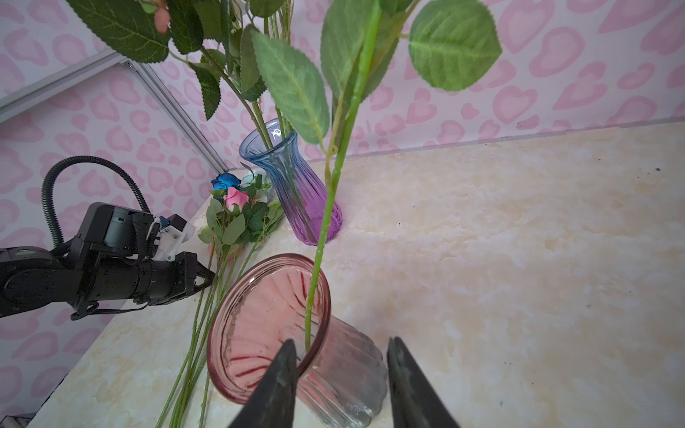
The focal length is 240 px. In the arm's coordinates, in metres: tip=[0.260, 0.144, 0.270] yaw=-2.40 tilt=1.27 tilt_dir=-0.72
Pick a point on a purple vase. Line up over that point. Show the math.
Purple vase: pixel (300, 189)
Where the gripper would land: (419, 427)
Gap right in the picture: about -0.117 m
Gap up in the picture: about 0.294 m
Picture right, in the arm's axes = (cos(yaw), sin(yaw)) = (cos(-2.40), sin(-2.40)) = (-0.737, -0.675)
Picture up, in the arm's axes = (-sin(yaw), cos(yaw)) = (0.675, -0.737)
Move = gap right * picture right + gap up * picture up = -0.117 * (-0.737, -0.675) + 0.294 * (0.675, -0.737) = (0.285, -0.138) m
New position = tip + move = (0.260, 0.144) + (0.285, -0.138) = (0.545, 0.006) m
Length of the move = sqrt(0.285^2 + (-0.138)^2) = 0.317 m
Lined up before the move (within 0.02 m)? 0.317 >= 0.02, so no
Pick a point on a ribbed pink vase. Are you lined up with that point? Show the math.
Ribbed pink vase: pixel (260, 317)
Where the gripper would land: (419, 427)
Gap right in the picture: about -0.100 m
Gap up in the picture: about 0.058 m
Picture right, in the arm's axes = (cos(yaw), sin(yaw)) = (cos(-2.40), sin(-2.40)) = (-0.737, -0.675)
Picture up, in the arm's axes = (-sin(yaw), cos(yaw)) = (0.675, -0.737)
Move = gap right * picture right + gap up * picture up = -0.100 * (-0.737, -0.675) + 0.058 * (0.675, -0.737) = (0.113, 0.025) m
New position = tip + move = (0.260, 0.144) + (0.113, 0.025) = (0.373, 0.169) m
Length of the move = sqrt(0.113^2 + 0.025^2) = 0.116 m
Lined up (within 0.02 m)? 0.116 >= 0.02, so no
